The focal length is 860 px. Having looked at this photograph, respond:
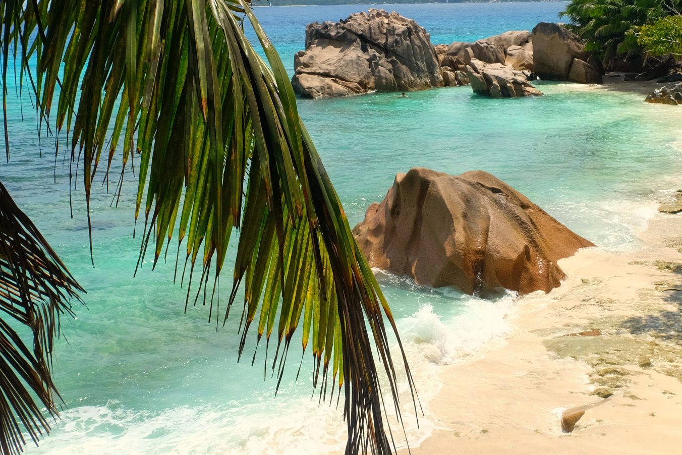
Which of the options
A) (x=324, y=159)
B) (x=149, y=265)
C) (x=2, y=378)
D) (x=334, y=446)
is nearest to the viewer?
(x=2, y=378)

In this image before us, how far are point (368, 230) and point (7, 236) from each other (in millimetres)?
10799

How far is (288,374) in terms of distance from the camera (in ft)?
32.0

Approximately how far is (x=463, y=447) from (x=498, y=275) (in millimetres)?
4930

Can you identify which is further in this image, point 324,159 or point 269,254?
point 324,159

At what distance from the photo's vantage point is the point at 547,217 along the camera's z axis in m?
14.0

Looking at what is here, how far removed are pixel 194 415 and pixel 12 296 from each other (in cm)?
559

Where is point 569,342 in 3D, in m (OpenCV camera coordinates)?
(2.68, 1.34, 9.97)

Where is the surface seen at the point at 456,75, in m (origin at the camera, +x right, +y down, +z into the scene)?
(6.72, -8.84, 49.08)

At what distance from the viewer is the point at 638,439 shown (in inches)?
284

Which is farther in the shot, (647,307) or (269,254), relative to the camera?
(647,307)

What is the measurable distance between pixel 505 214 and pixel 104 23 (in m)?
11.3

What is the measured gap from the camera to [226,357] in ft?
35.1

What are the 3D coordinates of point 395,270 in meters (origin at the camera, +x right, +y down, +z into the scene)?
(0.85, 0.65, 13.26)

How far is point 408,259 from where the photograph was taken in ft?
43.1

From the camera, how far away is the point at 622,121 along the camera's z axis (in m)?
30.4

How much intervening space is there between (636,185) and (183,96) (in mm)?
18484

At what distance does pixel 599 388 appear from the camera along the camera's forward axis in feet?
28.0

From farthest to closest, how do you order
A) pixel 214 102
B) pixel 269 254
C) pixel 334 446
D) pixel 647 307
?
pixel 647 307, pixel 334 446, pixel 269 254, pixel 214 102

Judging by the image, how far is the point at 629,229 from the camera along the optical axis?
15.4 metres

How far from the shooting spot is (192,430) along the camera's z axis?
8676mm

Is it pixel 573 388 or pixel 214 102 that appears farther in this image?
pixel 573 388

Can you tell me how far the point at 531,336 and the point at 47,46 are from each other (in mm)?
8905
